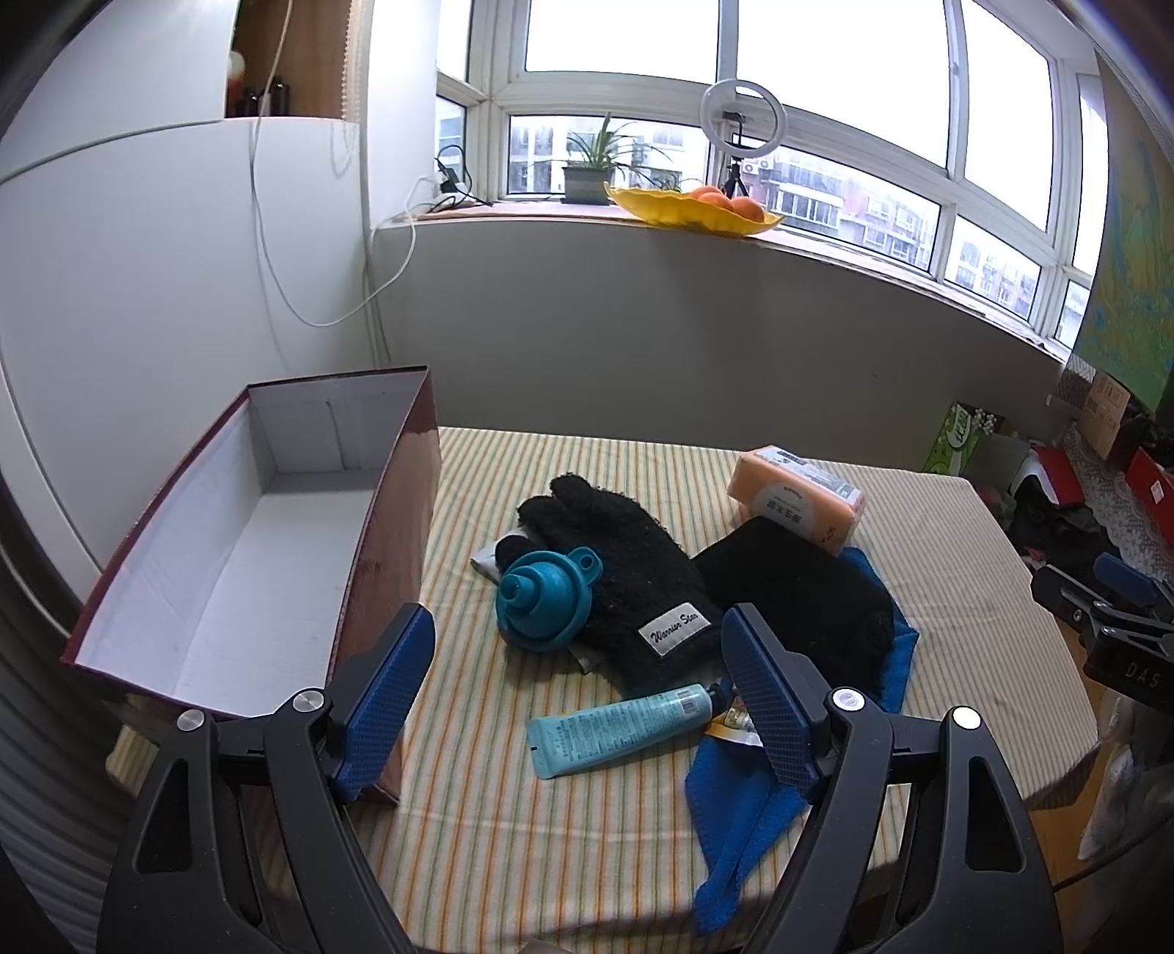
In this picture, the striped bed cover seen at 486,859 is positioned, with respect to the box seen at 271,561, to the right.
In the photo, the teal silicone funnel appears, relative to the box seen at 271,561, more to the right.
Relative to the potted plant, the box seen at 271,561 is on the left in the image.
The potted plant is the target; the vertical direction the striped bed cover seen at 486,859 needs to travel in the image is up.
